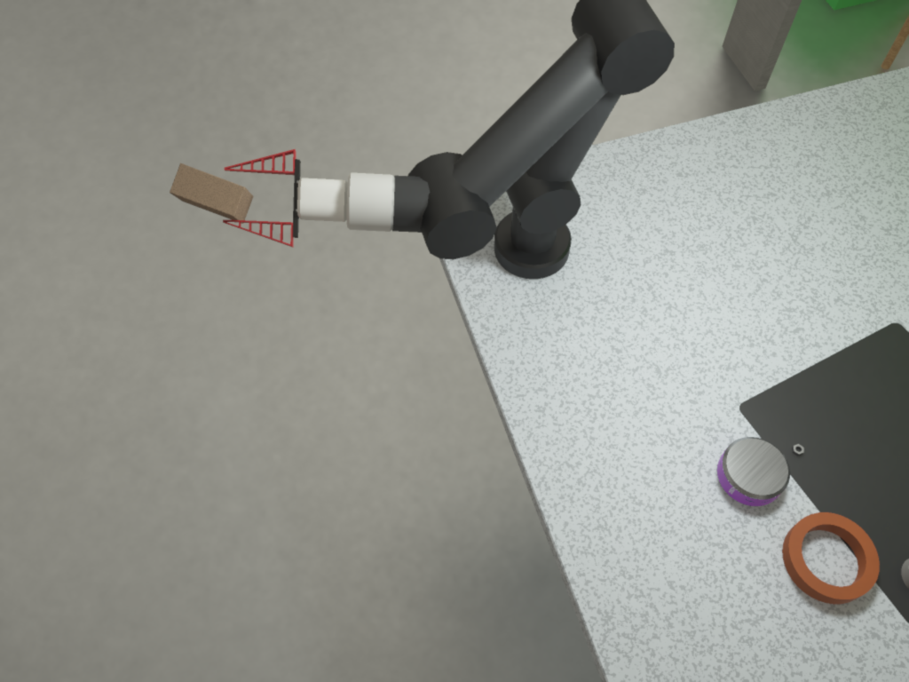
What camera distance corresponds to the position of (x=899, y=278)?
121.2 cm

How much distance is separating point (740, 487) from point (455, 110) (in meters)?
1.85

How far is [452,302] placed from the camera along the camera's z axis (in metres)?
2.20

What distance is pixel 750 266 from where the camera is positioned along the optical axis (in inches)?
48.25

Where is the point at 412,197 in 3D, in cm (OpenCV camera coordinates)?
(-5.0, -17.0, 95.2)

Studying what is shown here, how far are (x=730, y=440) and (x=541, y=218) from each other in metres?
0.39

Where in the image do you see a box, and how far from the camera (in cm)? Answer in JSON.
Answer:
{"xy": [211, 193], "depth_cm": 92.9}

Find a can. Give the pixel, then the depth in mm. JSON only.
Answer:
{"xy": [753, 471], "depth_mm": 1018}

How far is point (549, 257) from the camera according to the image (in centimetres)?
119.6

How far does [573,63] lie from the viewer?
918 millimetres

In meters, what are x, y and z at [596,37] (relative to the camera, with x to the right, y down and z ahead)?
(0.160, -0.343, 0.907)

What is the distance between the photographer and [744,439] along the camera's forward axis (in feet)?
3.42

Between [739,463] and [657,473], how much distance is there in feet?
0.34

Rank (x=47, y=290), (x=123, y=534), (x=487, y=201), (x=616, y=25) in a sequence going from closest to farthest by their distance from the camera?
(x=616, y=25), (x=487, y=201), (x=123, y=534), (x=47, y=290)

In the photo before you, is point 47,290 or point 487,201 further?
point 47,290

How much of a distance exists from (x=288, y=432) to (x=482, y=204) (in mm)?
1210

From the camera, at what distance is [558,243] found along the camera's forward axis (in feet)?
3.96

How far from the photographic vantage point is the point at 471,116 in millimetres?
2560

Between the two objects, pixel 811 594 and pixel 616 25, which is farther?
pixel 811 594
